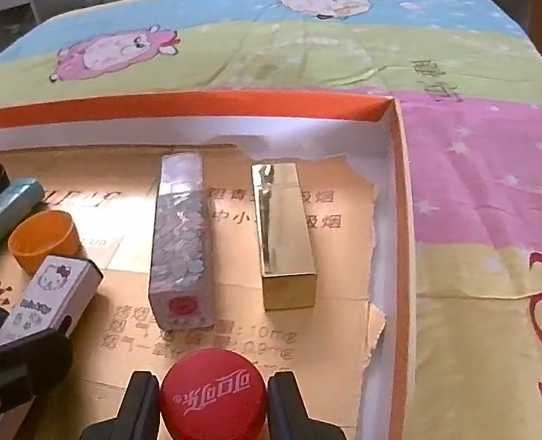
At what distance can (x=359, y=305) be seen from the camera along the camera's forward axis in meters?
0.157

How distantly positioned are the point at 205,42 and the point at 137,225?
0.212m

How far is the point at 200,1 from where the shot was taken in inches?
17.35

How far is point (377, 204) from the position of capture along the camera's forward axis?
190 mm

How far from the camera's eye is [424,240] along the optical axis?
0.182 meters

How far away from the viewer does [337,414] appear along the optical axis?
13.0 cm

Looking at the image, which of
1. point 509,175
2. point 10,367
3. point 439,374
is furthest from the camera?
point 509,175

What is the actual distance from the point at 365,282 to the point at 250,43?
238 millimetres

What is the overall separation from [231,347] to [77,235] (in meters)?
0.084

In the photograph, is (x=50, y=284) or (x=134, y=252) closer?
(x=50, y=284)

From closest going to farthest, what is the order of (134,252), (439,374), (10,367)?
(10,367)
(439,374)
(134,252)

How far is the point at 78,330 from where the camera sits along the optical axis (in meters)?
0.155

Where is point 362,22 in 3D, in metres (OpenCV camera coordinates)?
(0.081, -0.169, 0.364)

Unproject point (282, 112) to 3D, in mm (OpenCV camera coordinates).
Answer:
(6, -50, 213)

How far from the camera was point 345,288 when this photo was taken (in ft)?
0.534

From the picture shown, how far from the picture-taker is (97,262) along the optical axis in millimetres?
178

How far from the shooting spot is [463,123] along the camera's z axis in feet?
0.803

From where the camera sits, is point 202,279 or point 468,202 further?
point 468,202

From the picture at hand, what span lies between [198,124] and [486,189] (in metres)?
0.143

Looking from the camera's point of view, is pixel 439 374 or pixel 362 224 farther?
pixel 362 224

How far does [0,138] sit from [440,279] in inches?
10.12

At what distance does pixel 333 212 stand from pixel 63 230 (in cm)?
11.3

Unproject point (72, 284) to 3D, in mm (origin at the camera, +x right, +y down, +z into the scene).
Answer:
(-71, 23, 153)
